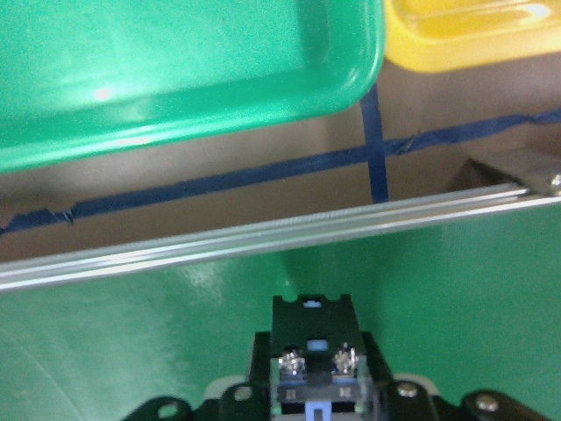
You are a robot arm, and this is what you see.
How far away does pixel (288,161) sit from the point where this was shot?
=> Close to 0.231 meters.
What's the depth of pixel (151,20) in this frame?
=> It's 0.197 meters away.
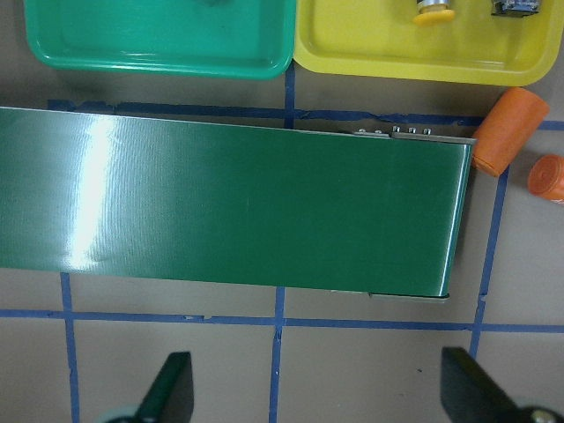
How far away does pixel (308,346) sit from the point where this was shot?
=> Close to 0.494 meters.
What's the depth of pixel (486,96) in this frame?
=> It's 0.428 meters away.
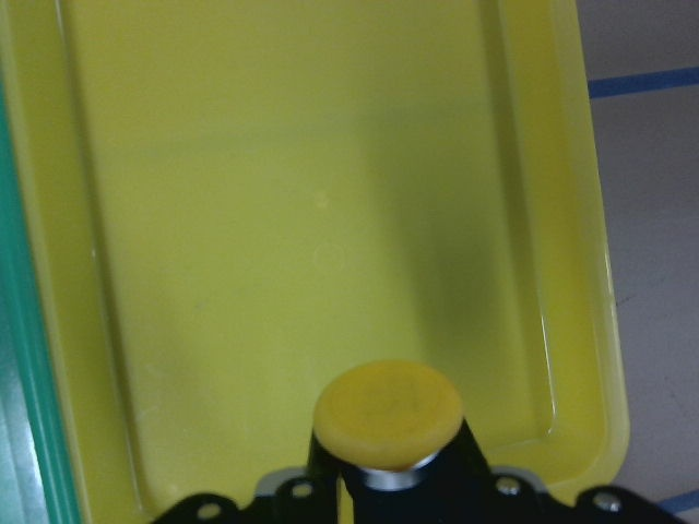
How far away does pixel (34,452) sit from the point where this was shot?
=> Close to 0.226 meters.
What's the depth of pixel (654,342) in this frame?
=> It's 0.279 meters away.
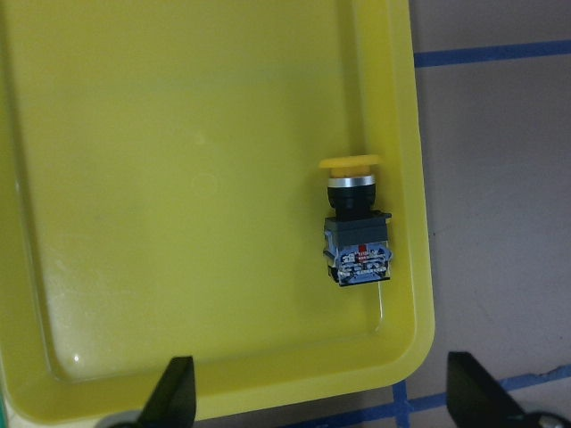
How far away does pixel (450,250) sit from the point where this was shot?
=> Close to 0.287 meters.
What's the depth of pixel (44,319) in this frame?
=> It's 0.251 meters away.
